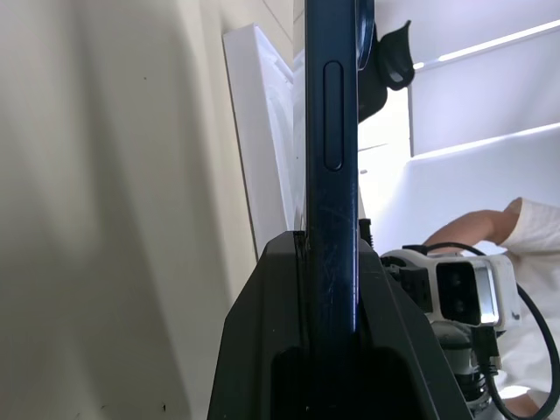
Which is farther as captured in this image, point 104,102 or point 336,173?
point 104,102

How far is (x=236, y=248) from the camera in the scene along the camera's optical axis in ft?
0.59

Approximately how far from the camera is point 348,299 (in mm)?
62

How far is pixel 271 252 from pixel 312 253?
1.8 cm

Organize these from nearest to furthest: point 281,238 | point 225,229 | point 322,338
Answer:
point 322,338 → point 281,238 → point 225,229

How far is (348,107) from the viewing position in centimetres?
6.6

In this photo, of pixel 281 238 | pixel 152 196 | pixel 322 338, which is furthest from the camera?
pixel 152 196

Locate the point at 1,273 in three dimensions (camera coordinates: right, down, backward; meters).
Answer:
(-0.063, 0.014, -0.077)

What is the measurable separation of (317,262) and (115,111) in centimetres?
9.5

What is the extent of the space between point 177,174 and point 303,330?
0.332 feet

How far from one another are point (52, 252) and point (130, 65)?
7.9cm

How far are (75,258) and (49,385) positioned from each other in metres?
0.03

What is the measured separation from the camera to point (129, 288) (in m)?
0.11

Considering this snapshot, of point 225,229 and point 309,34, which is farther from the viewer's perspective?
point 225,229

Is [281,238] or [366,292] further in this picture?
[281,238]

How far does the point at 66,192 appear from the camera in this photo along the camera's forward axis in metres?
0.09

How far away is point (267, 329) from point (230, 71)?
7.24 inches

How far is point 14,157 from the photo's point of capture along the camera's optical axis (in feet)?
0.27

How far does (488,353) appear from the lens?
0.731 feet

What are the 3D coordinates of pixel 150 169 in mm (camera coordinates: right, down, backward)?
(-49, -16, -128)

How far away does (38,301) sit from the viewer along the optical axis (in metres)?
0.08

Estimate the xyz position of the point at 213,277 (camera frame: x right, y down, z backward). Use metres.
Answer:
(-0.030, 0.029, -0.155)

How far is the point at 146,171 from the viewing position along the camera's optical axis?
12.6cm
